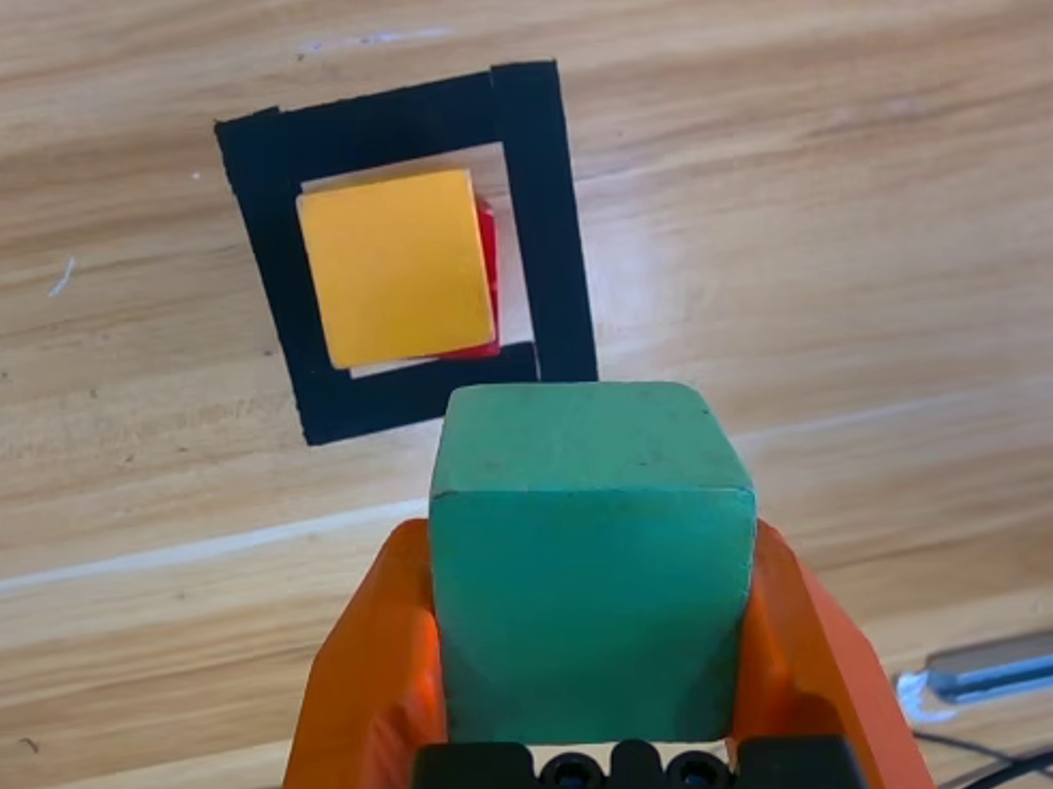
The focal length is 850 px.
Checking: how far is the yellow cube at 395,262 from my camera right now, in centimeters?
18.7 cm

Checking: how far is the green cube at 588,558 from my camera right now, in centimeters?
10.8 cm

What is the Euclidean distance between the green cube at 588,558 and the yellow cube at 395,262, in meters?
0.106 m

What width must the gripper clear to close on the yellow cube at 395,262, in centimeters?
3.9 cm

